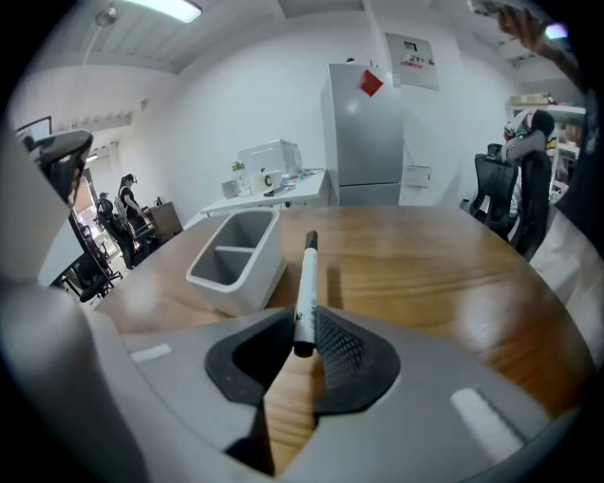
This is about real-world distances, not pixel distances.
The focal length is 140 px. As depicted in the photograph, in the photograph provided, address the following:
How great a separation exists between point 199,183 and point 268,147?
6.051 feet

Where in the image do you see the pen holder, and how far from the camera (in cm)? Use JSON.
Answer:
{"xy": [220, 279], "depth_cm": 19.5}

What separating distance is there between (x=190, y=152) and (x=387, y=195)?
2629 millimetres

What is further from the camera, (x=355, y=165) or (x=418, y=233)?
(x=355, y=165)

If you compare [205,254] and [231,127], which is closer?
[205,254]

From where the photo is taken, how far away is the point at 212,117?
1.325 m

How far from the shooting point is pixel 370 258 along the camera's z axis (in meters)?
0.221

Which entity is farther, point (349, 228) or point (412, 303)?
point (349, 228)

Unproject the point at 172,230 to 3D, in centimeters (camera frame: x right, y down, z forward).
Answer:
(-256.2, -21.1, 228.3)

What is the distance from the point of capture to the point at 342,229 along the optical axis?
1.031 ft

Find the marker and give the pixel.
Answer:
[305, 275]

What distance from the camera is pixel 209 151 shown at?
158.9 cm

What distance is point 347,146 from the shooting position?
2.673 ft

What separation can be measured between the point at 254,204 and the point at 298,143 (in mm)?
1219

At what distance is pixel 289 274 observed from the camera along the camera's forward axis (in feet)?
0.723

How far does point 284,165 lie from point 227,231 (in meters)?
0.711

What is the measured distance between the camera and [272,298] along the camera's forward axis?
0.186 metres

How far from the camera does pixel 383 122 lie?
0.711 metres

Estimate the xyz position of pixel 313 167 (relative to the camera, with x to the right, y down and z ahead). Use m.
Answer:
(0.129, -0.820, 1.474)
